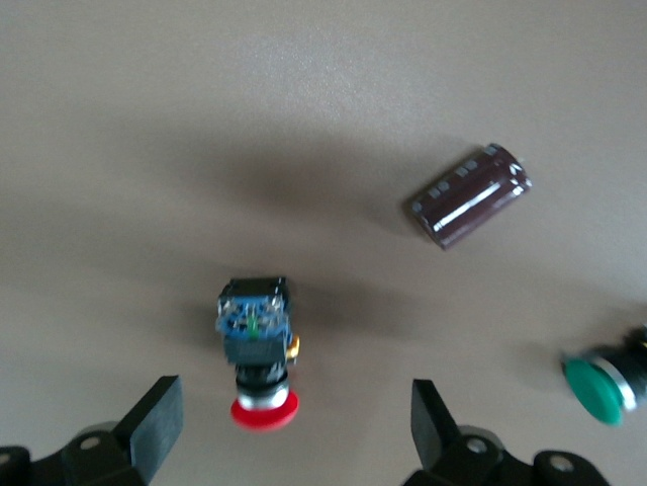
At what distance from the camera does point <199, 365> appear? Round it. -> 23 cm
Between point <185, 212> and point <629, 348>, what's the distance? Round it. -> 27 cm
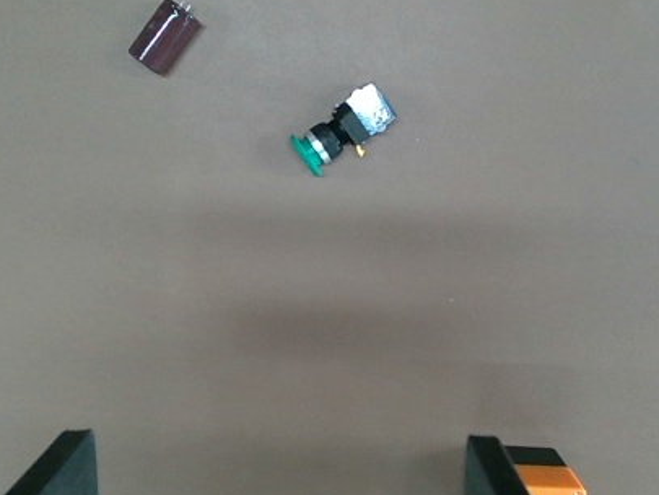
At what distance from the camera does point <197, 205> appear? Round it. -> 51 cm
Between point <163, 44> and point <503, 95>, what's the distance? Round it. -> 26 cm
